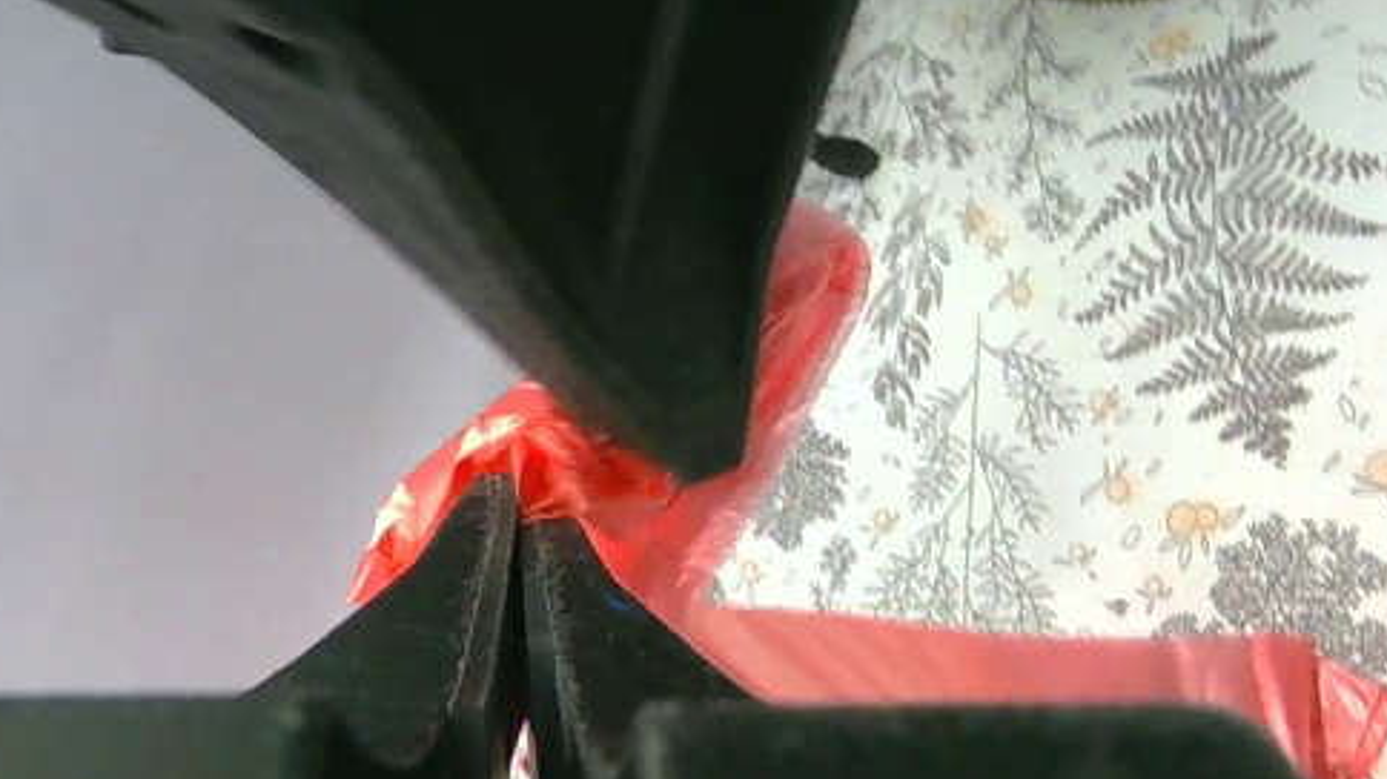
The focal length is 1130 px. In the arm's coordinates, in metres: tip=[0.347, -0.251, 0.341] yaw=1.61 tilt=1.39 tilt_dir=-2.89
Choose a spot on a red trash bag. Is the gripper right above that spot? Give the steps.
Red trash bag: pixel (657, 531)
Where the gripper would land: (1314, 708)
Gap right in the picture ≈ 0.013 m, ignoring height (the point only appears left of the landing spot because of the viewpoint)
Gap up in the picture ≈ -0.004 m
Picture right, in the arm's axes = (cos(yaw), sin(yaw)) = (cos(1.61), sin(1.61)) = (-0.039, 0.999)
Picture up, in the arm's axes = (-sin(yaw), cos(yaw)) = (-0.999, -0.039)
Move = gap right * picture right + gap up * picture up = 0.013 * (-0.039, 0.999) + (-0.004) * (-0.999, -0.039) = (0.003, 0.013) m
Target = tip + move = (0.347, -0.251) + (0.003, 0.013) = (0.350, -0.238) m
Distance to move = sqrt(0.003^2 + 0.013^2) = 0.013 m
Lined up (within 0.02 m)? 0.013 < 0.02, so yes
